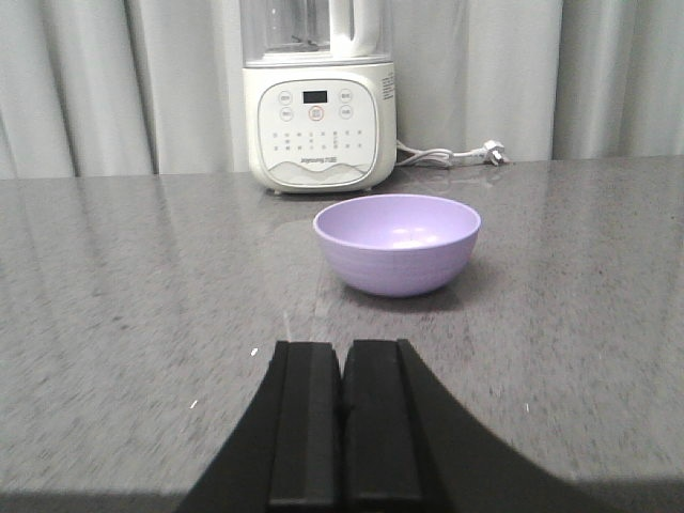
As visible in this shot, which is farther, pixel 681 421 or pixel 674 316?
pixel 674 316

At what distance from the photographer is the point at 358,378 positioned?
9.9 cm

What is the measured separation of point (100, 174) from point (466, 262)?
70.0 centimetres

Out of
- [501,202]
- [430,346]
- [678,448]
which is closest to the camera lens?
[678,448]

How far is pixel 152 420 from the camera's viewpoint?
0.300 metres

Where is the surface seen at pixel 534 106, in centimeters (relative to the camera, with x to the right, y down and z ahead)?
(29.7, -20.6, 81.2)

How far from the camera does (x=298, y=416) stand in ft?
0.285

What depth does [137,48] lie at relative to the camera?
822 millimetres

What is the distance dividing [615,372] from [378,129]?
1.356 ft

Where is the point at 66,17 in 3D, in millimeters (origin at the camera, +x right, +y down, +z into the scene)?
(-420, -343, 815)

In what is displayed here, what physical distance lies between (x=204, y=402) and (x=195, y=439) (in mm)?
30

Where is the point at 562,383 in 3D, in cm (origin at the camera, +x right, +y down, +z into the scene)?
(13.0, 8.4, 31.3)

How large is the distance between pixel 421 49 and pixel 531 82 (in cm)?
17.4

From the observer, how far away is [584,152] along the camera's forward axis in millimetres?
839

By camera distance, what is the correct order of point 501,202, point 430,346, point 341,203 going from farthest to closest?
point 501,202 > point 341,203 > point 430,346

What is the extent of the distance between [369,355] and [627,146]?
896 mm

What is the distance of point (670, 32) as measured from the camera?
79.4 centimetres

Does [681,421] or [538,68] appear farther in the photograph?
[538,68]

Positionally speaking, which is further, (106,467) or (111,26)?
(111,26)

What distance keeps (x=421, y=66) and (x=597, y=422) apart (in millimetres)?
637

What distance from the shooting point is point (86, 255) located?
544mm

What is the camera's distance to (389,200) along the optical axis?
1.606ft

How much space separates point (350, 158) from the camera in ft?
2.155
